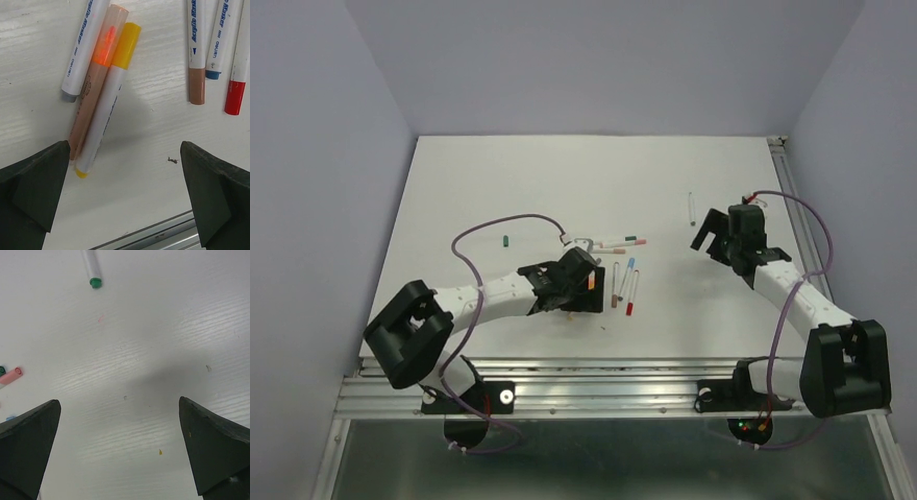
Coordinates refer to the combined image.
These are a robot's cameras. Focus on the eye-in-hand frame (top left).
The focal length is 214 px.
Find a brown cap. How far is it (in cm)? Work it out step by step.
Position in the image: (196, 86)
Opposite edges: (196, 69), (196, 104)
Size in the image = 104 - 69 = 35 px
True size ≈ 2.9 cm
Depth = focal length · true size / size in the image = 214 · 2.9 / 35 = 17.7 cm
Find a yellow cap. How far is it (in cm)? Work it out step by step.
Position in the image: (127, 45)
Opposite edges: (118, 67), (134, 23)
Size in the image = √((134 - 118)² + (67 - 23)²) = 47 px
True size ≈ 3.1 cm
Depth = focal length · true size / size in the image = 214 · 3.1 / 47 = 14.1 cm
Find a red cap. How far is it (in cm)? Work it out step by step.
Position in the image: (234, 97)
Opposite edges: (231, 115), (237, 82)
Size in the image = √((237 - 231)² + (115 - 82)²) = 34 px
True size ≈ 3.0 cm
Depth = focal length · true size / size in the image = 214 · 3.0 / 34 = 18.9 cm
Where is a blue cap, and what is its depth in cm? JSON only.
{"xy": [213, 75], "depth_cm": 17.2}
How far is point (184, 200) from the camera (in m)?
0.224
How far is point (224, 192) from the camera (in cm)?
8.0
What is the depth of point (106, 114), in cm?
16.1
